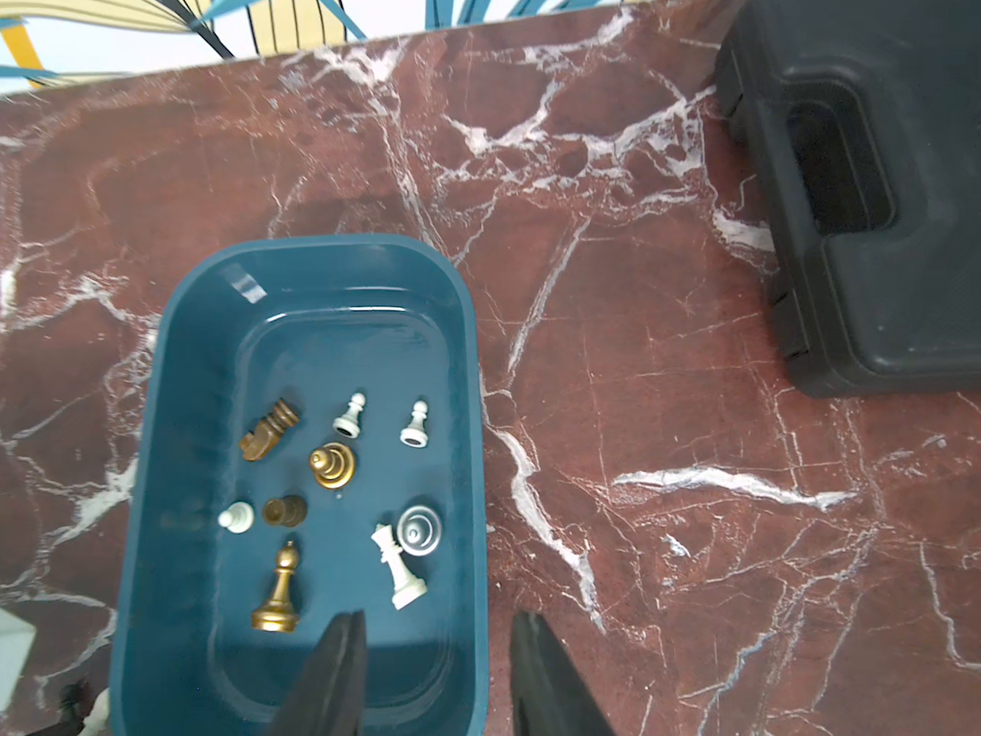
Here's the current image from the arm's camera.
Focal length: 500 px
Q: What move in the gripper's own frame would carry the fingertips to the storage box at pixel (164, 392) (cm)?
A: Left: 14.1 cm / down: 4.6 cm / forward: 16.0 cm
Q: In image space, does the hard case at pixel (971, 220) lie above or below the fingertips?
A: Above
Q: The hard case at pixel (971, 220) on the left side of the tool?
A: No
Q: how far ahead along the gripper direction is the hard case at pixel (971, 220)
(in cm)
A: Approx. 18.9 cm
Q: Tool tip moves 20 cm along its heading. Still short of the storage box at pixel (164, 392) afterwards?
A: No
